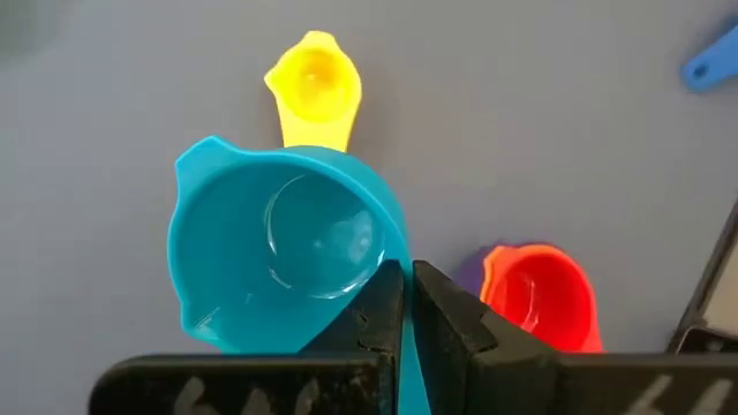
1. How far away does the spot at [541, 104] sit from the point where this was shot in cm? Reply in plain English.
The camera's distance to the spot at [541, 104] comes out to 29.3 centimetres.
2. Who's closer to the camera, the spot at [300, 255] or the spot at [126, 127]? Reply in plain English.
In the comparison between the spot at [300, 255] and the spot at [126, 127], the closer to the camera is the spot at [300, 255].
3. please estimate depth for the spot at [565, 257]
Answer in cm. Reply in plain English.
The distance from the camera to the spot at [565, 257] is 22.0 centimetres.
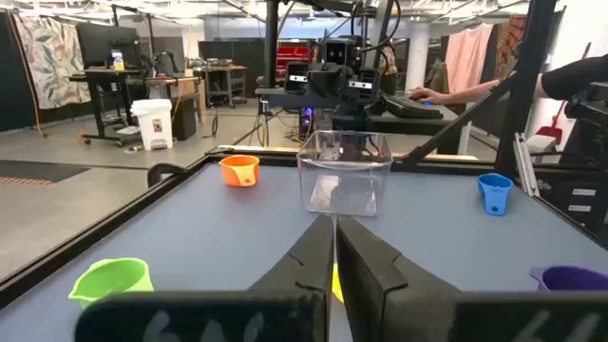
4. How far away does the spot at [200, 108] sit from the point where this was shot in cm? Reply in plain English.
The camera's distance to the spot at [200, 108] comes out to 498.6 centimetres.
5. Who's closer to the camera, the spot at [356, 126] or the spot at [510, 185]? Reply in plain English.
In the comparison between the spot at [356, 126] and the spot at [510, 185], the closer to the camera is the spot at [510, 185].
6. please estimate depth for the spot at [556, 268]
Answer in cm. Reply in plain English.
The distance from the camera to the spot at [556, 268] is 28.3 centimetres.
